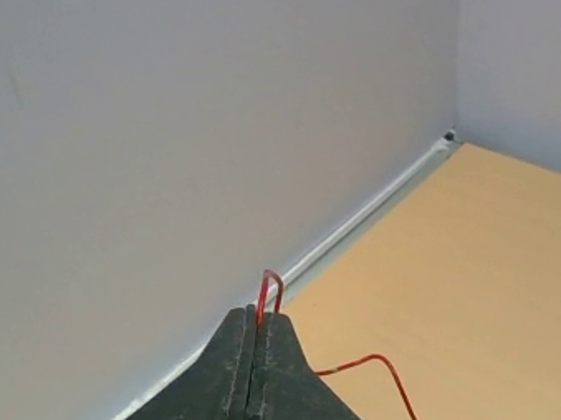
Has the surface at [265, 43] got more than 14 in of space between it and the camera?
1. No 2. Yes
2
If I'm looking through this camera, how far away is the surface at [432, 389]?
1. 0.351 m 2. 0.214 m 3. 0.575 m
3
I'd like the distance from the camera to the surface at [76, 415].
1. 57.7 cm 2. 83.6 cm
1
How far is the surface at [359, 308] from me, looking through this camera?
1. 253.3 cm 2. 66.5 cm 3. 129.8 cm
2
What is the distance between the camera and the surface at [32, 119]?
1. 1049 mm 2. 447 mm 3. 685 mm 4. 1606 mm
2
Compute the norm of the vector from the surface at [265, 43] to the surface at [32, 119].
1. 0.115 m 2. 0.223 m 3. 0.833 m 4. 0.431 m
2
